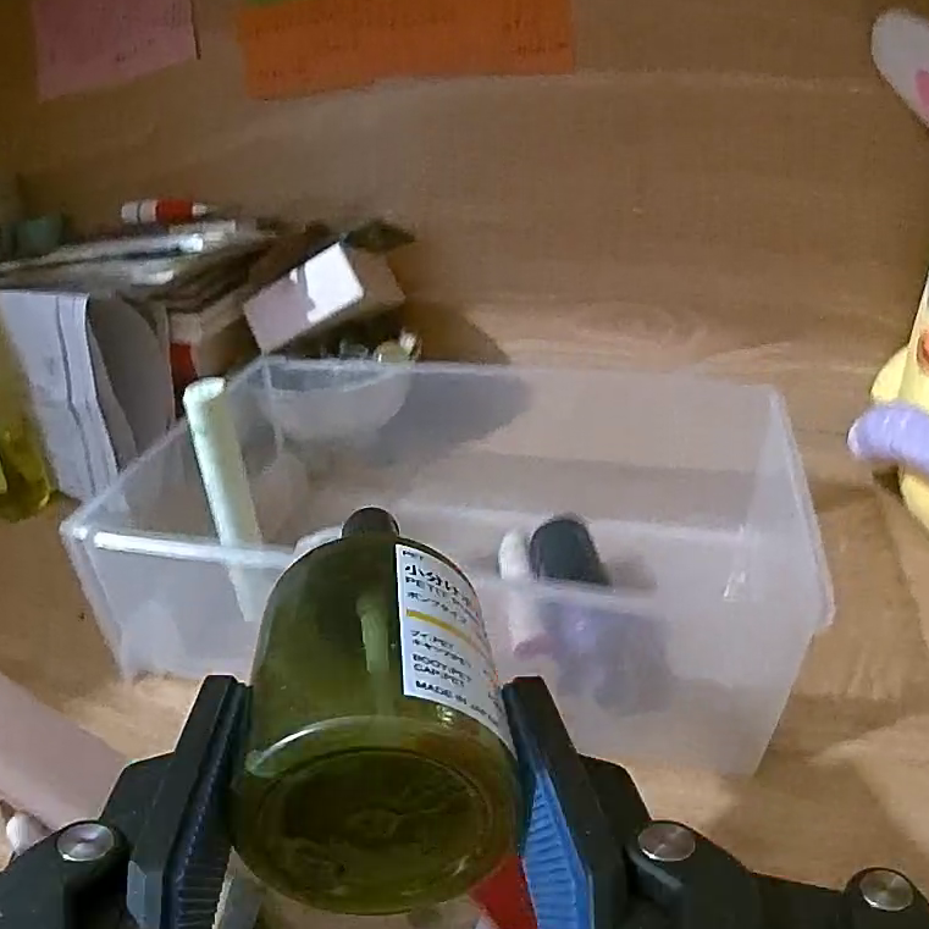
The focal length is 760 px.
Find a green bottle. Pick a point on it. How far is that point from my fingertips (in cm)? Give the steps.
Where the fingertips would meet: pixel (373, 721), depth ≈ 12.9 cm
Green bottle: pixel (377, 774), depth ≈ 9.2 cm
Forward = object depth - fingertip depth = 9.2 - 12.9 = -3.7 cm
Right of the fingertips ≈ 0.0 cm
Down from the fingertips ≈ -0.3 cm
Total distance = √(forward² + right² + down²) = √((-3.7)² + 0.0² + (-0.3)²) = 3.7 cm
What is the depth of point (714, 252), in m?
0.38
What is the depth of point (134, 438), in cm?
41.7
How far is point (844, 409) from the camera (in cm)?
39.0
